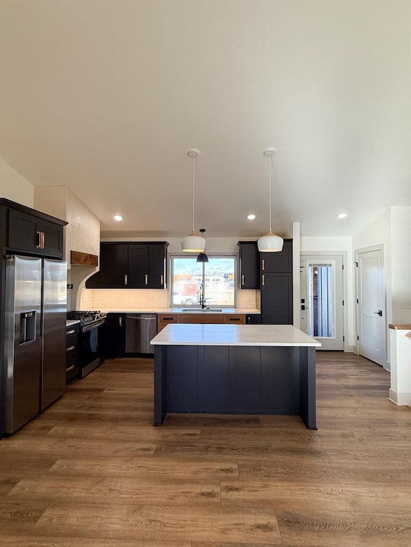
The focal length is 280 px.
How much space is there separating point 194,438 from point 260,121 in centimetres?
321

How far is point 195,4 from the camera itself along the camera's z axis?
1.97m

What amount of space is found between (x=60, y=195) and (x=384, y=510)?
476 cm

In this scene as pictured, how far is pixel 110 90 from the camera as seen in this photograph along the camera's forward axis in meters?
2.61

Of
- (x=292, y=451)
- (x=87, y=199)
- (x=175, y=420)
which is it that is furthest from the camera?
(x=87, y=199)

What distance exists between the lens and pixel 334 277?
5.81 metres

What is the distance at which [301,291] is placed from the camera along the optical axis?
5.85 metres

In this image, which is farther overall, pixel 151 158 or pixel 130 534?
pixel 151 158

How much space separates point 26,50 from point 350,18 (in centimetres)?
252

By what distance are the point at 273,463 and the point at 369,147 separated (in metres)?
3.41

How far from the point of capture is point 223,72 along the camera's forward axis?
242 centimetres

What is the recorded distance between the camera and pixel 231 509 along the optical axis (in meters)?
1.79

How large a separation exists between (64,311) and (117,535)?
2.50 metres

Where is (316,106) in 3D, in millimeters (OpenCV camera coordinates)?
(1089, -1633, 2736)

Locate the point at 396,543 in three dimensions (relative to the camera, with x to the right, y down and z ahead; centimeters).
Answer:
(107, 151, 156)

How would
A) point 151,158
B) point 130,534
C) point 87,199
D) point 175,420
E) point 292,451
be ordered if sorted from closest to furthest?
point 130,534 → point 292,451 → point 175,420 → point 151,158 → point 87,199

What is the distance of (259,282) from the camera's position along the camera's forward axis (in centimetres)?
539

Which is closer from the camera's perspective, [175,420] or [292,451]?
[292,451]

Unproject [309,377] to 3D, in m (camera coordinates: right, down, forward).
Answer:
(1.04, 1.03, 2.78)

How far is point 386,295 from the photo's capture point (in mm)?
4586

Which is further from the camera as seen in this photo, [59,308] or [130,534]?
[59,308]

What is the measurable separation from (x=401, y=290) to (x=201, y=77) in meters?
4.17

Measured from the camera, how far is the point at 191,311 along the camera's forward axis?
5.39 metres
